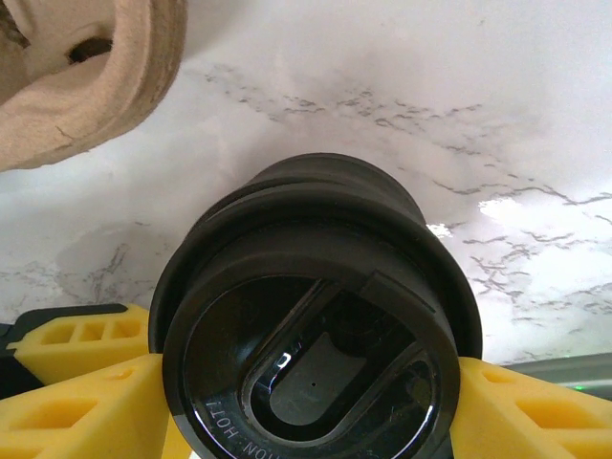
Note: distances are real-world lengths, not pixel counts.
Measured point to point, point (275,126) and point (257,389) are 10 cm apart.
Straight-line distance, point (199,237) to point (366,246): 4 cm.
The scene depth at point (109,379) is 8 cm.
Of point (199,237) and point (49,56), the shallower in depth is point (199,237).
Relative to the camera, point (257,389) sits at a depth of 9 cm.
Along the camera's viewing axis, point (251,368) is 9 cm out.
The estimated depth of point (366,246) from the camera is 8 cm.
